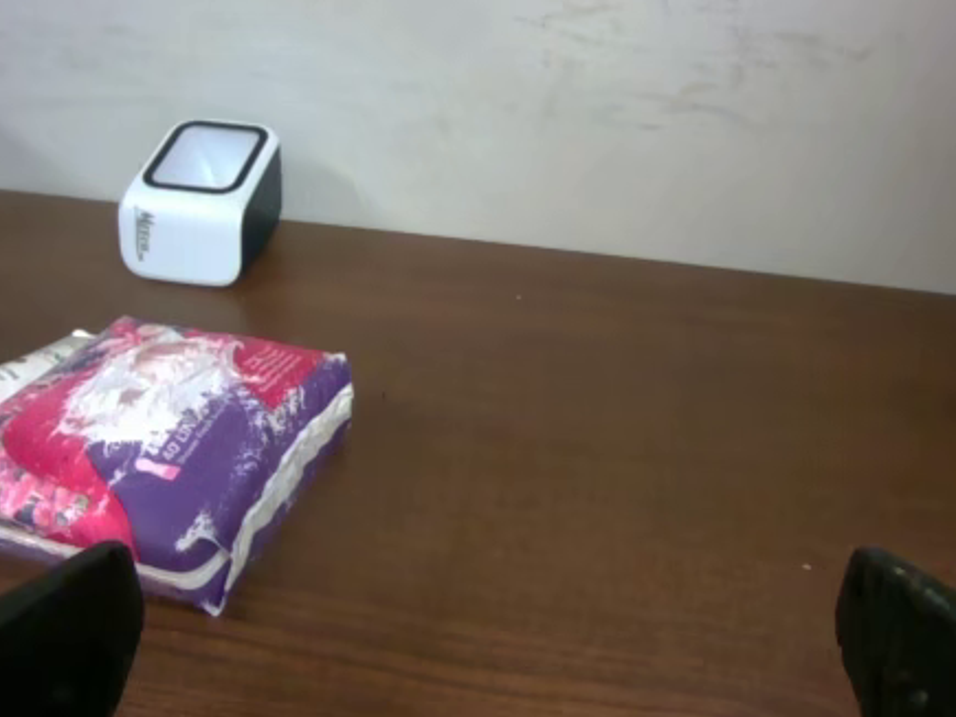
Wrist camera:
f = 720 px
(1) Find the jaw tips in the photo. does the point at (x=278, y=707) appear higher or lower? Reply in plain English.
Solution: In the photo, the point at (x=278, y=707) appears lower than the jaw tips.
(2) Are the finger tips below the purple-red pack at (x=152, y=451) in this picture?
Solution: Yes.
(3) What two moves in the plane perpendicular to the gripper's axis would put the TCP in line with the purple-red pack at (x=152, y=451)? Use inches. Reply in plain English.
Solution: To center the purple-red pack at (x=152, y=451) on the tool axis, the gripper moves 5.1in left and 3.5in down.
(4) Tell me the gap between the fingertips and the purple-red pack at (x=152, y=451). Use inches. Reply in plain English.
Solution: From the end effector fingertips to the purple-red pack at (x=152, y=451) it is 8.7in.
